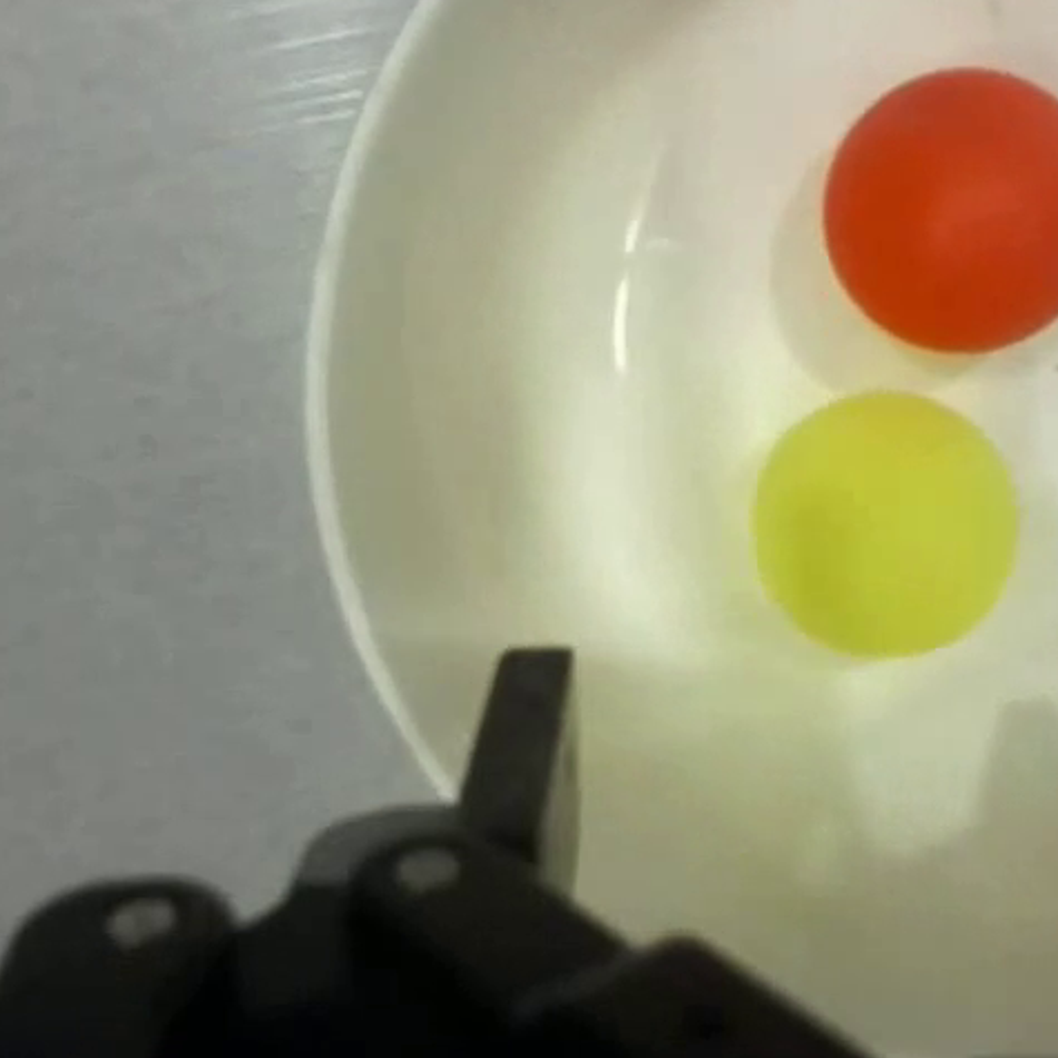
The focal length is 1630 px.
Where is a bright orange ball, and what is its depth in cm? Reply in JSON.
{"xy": [967, 201], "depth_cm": 22.4}
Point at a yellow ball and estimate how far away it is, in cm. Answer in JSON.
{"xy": [889, 517], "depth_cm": 24.2}
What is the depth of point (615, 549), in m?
0.257
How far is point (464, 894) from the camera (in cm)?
11.3
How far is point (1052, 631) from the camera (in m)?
0.265
